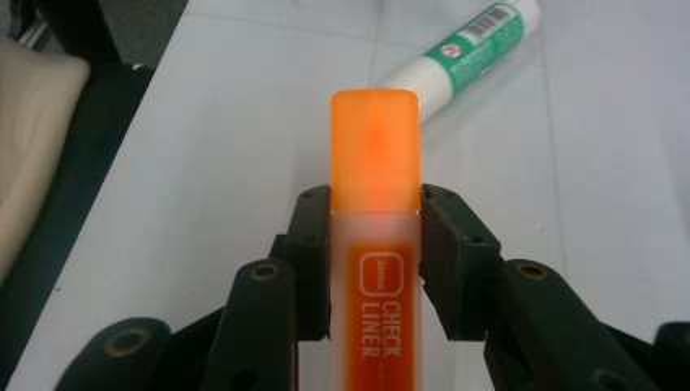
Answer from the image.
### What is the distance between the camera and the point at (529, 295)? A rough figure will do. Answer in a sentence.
Along the camera's viewing axis, the point at (529, 295) is 6 cm out.

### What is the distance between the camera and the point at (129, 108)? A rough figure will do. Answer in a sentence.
Along the camera's viewing axis, the point at (129, 108) is 25 cm out.

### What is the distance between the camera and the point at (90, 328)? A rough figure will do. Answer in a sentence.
Along the camera's viewing axis, the point at (90, 328) is 13 cm out.

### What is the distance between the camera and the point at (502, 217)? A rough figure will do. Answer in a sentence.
Along the camera's viewing axis, the point at (502, 217) is 15 cm out.

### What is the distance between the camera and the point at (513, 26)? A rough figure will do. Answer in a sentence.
Along the camera's viewing axis, the point at (513, 26) is 17 cm out.

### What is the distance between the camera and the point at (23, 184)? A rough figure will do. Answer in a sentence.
Along the camera's viewing axis, the point at (23, 184) is 20 cm out.

